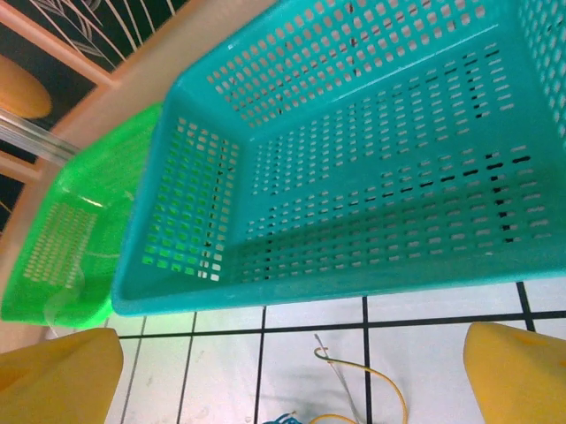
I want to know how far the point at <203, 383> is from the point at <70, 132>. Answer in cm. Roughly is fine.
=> 63 centimetres
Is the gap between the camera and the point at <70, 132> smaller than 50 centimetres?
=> nope
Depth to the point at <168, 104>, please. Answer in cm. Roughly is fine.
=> 37 centimetres
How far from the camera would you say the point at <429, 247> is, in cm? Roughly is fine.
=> 24 centimetres
